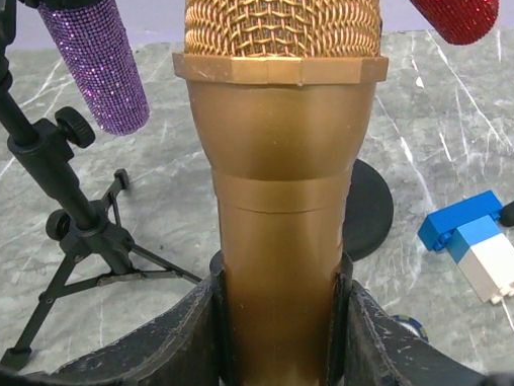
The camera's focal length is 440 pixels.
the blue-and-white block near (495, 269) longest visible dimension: 64mm
